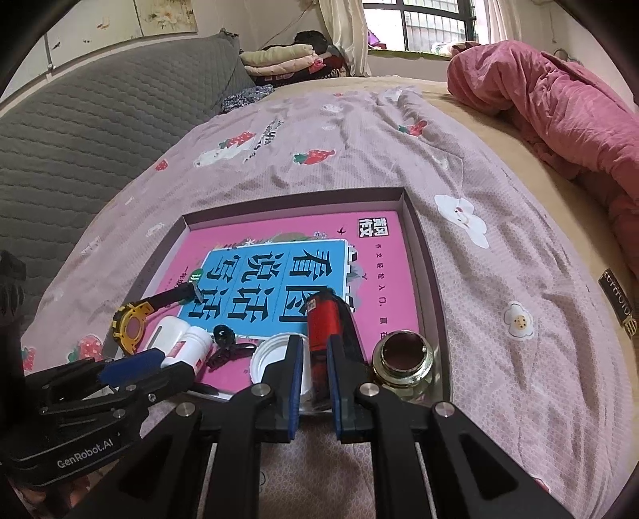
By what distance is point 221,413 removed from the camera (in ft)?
0.229

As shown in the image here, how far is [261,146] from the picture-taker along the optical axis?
463 millimetres

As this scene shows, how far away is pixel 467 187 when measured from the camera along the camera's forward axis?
0.286m

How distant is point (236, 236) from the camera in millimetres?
293

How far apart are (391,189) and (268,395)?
0.809 feet

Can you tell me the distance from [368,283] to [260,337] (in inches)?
3.96

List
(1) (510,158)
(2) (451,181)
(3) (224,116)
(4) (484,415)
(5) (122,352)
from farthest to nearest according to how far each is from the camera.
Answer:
(3) (224,116), (1) (510,158), (2) (451,181), (5) (122,352), (4) (484,415)

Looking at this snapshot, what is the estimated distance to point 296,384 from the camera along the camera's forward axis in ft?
0.279

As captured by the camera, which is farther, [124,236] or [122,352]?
[124,236]

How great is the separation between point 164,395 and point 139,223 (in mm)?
404

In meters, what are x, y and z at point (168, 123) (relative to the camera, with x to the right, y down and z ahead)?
(-0.610, -0.638, 0.716)

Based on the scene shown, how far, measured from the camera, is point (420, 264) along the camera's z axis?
0.195 meters

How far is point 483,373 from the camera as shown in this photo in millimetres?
138

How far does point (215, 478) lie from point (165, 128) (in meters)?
1.104

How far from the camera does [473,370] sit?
143mm

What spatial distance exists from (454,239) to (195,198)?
40.5cm

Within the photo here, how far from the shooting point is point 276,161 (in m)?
0.399

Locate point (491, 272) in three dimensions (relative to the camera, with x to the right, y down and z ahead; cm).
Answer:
(15.8, -0.6, 18.3)

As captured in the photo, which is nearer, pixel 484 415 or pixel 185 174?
pixel 484 415

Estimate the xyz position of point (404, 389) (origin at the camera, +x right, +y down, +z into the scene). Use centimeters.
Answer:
(4.9, 6.3, 12.3)

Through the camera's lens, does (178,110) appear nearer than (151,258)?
No

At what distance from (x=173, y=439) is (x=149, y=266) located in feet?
0.886

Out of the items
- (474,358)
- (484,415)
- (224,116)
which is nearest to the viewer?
(484,415)
